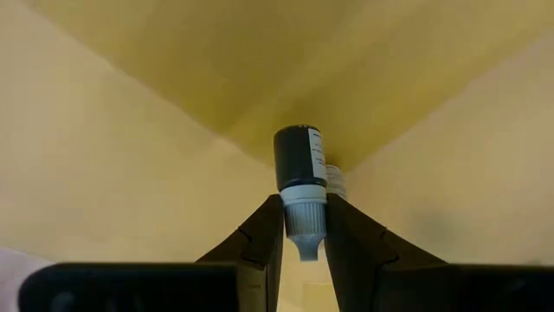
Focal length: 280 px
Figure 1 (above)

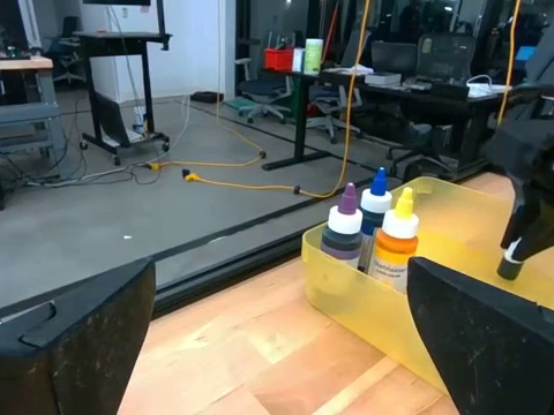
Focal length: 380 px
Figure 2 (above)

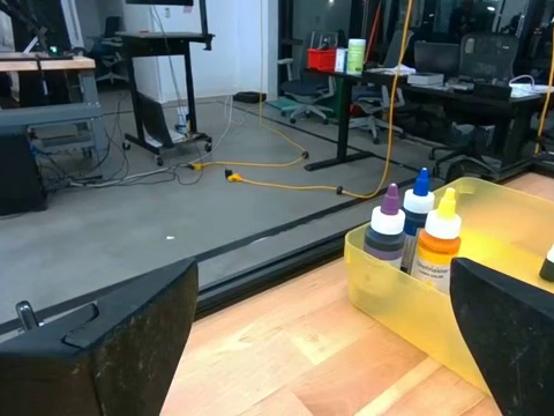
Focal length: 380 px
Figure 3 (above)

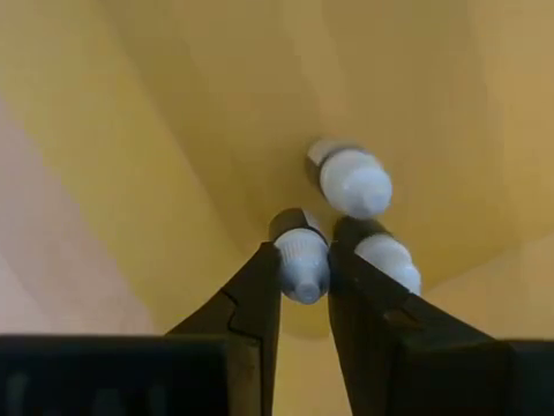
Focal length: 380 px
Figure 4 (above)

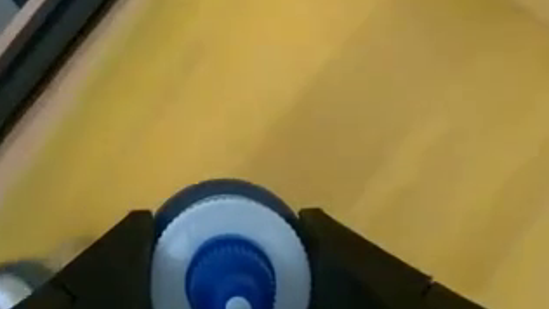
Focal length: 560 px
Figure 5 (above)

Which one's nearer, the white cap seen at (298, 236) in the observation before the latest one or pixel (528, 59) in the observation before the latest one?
It's the white cap seen at (298, 236) in the observation before the latest one.

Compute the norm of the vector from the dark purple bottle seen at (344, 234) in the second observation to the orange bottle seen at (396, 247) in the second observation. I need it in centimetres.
4.2 cm

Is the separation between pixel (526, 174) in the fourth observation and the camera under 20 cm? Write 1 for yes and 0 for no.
1

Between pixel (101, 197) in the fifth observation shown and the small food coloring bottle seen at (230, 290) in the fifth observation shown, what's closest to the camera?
I'd say the small food coloring bottle seen at (230, 290) in the fifth observation shown.

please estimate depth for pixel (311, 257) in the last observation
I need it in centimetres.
Pixel (311, 257) in the last observation sits about 9.5 cm away.

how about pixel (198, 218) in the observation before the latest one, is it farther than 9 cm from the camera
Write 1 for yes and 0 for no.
1

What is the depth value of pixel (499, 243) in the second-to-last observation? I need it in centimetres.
About 15.8 cm.

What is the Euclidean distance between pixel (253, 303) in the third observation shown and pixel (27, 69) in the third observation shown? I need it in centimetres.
I get 220.2 cm.

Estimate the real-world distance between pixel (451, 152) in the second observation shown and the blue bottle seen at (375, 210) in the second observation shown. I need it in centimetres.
Somewhere around 315.9 cm.

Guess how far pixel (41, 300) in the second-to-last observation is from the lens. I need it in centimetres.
Roughly 14.0 cm from the viewpoint.

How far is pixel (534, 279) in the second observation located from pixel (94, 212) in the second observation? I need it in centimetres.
It comes to 230.1 cm.

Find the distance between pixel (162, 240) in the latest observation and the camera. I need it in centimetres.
About 9.5 cm.

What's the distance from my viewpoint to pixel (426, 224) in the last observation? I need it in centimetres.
Around 27.2 cm.

